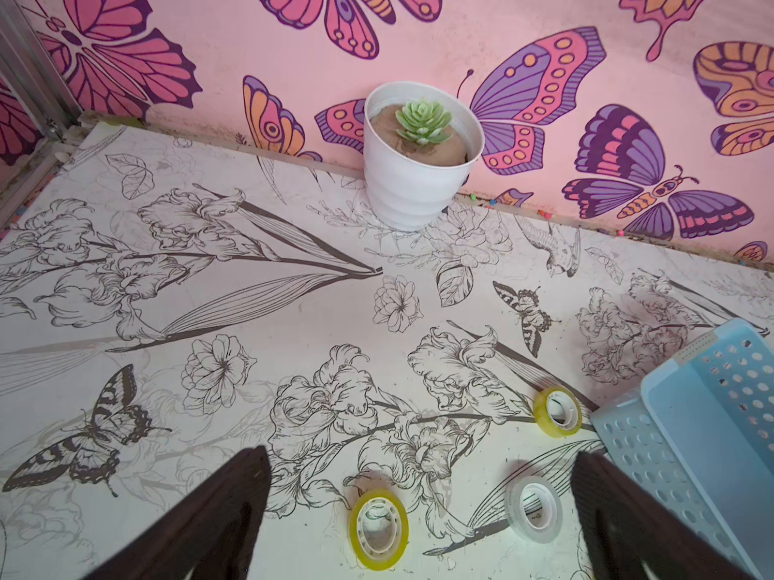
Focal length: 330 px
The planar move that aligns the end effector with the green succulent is 0.1 cm to the right and 8.0 cm up.
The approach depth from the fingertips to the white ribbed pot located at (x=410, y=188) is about 27.6 cm.
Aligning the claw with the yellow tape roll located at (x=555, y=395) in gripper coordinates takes 14.1 cm to the right and 16.7 cm down.
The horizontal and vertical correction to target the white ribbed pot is 1.3 cm to the left and 2.0 cm up.
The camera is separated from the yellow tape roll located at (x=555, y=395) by 34.6 cm.
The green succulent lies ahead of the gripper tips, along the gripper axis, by 30.9 cm.
